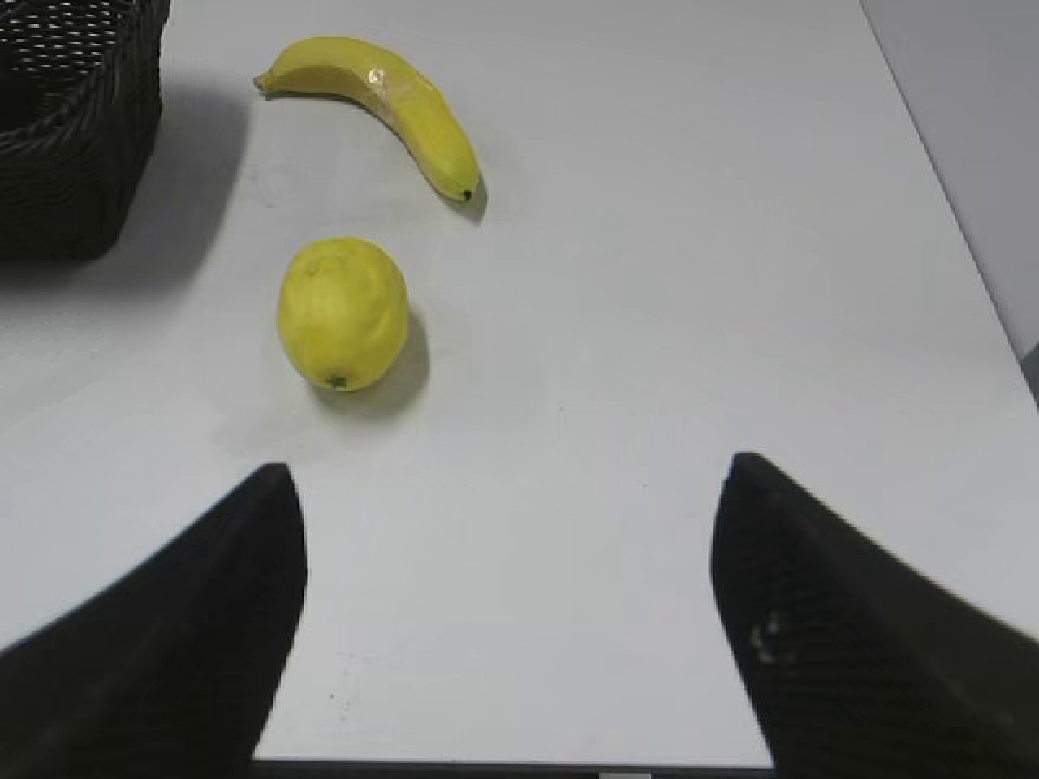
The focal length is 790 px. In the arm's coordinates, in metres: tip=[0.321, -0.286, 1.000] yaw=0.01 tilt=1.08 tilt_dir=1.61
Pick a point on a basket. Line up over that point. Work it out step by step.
Basket: at (81, 101)
Where the gripper would land: below the image
Error right in the image ≈ -0.203 m
Error up in the image ≈ 0.278 m
Image right, in the arm's axes = (cos(yaw), sin(yaw)) = (cos(0.01), sin(0.01)) = (1.000, 0.010)
Image up, in the arm's axes = (-sin(yaw), cos(yaw)) = (-0.010, 1.000)
Move = error right × image right + error up × image up = -0.203 × (1.000, 0.010) + 0.278 × (-0.010, 1.000) = (-0.206, 0.276) m
New position = tip + move = (0.321, -0.286) + (-0.206, 0.276) = (0.115, -0.010) m
Distance to move = √((-0.206)² + 0.276²) = 0.344 m
Already lined up (within 0.02 m)? 0.344 ≥ 0.02, so no
